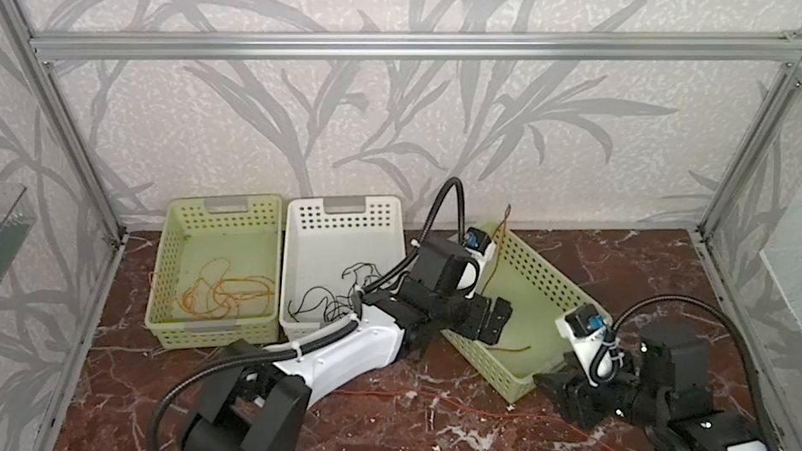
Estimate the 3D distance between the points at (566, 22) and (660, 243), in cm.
49.1
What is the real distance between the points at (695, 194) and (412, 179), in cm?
56.2
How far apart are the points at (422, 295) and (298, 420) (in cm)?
26.6
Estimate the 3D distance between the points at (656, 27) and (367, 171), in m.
0.533
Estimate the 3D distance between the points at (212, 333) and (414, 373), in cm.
33.8
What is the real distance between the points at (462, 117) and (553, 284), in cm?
33.3
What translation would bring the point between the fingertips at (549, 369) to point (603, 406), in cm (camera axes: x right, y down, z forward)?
3.6, 2.9, -10.9
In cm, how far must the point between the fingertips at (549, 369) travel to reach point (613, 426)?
20.3
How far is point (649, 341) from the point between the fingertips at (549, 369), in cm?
20.4
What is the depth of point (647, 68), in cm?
102.7
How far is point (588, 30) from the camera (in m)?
0.977
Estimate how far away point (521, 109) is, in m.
1.088
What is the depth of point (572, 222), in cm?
128.0
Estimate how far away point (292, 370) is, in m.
0.574
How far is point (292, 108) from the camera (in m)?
1.078
